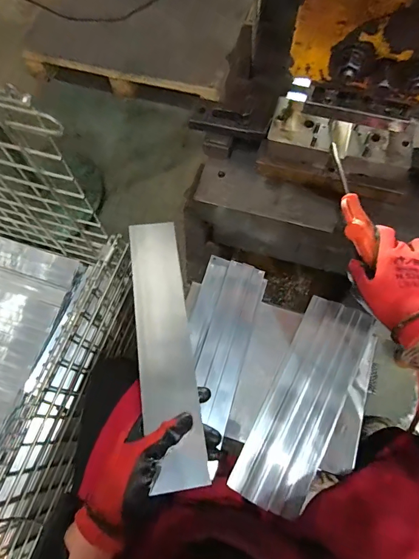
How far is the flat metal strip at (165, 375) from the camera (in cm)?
45.3
